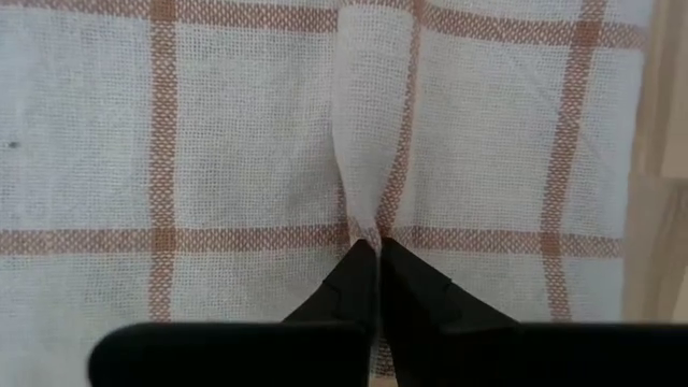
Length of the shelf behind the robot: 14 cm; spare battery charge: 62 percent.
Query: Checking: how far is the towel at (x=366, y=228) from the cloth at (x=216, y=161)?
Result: The distance separating the towel at (x=366, y=228) and the cloth at (x=216, y=161) is roughly 4.9 cm.
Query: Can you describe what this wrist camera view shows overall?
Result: A white cloth with a reddish-brown check pattern fills most of the view, with a raised fold running toward the dark gripper at the bottom. A light wood-like surface shows along the right side.
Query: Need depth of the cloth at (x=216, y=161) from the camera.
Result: Seen from the camera, the cloth at (x=216, y=161) lies at a depth of 10.4 cm.
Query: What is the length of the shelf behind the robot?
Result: The shelf behind the robot is 14 cm long.
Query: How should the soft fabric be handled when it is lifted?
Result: Keep a firm pinch on the fold and lift slowly so the fabric doesn't slip out or snag.
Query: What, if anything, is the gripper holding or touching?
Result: The gripper is pinching a fold of the white and brown checked fabric.
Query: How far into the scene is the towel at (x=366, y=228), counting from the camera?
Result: The towel at (x=366, y=228) appears at a camera distance of 10.8 cm.
